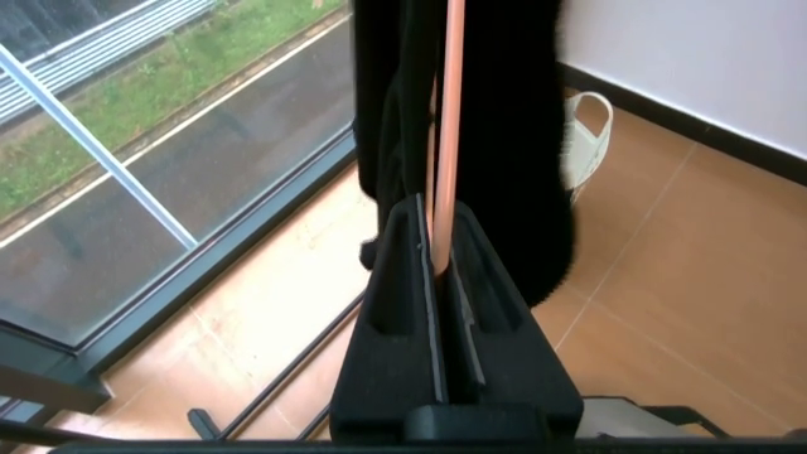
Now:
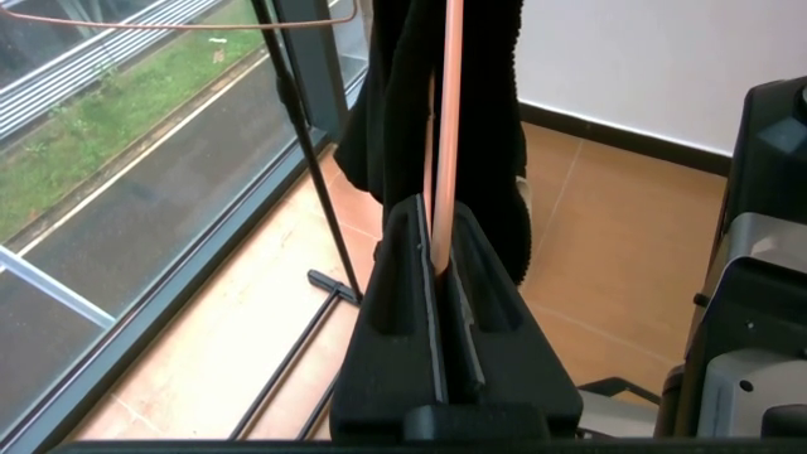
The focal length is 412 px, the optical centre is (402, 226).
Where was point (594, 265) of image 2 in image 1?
[678, 280]
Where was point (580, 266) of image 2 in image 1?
[662, 278]
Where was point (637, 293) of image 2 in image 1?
[722, 319]
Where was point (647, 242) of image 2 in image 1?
[746, 267]
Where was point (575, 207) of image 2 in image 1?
[669, 214]
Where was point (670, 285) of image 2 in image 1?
[764, 319]
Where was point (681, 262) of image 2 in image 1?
[784, 297]
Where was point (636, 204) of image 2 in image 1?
[741, 223]
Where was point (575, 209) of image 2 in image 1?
[668, 216]
